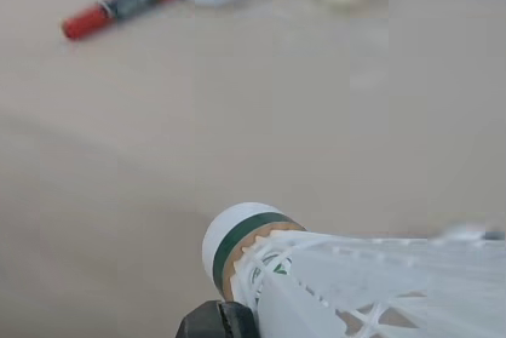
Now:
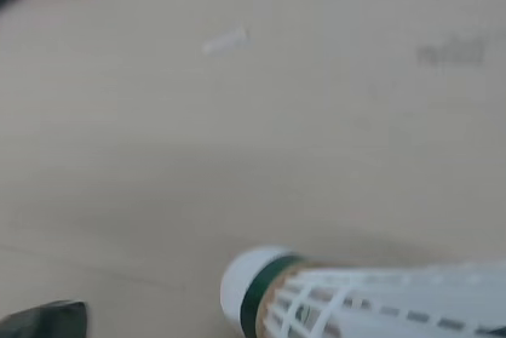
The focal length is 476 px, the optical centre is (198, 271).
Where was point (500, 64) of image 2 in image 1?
out of view
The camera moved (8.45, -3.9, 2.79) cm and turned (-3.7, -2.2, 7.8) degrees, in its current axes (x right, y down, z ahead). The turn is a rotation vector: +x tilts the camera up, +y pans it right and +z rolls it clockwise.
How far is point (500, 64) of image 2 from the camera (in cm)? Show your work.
In image 1: out of view, so can't triangulate
Depth ~ 19.1 cm
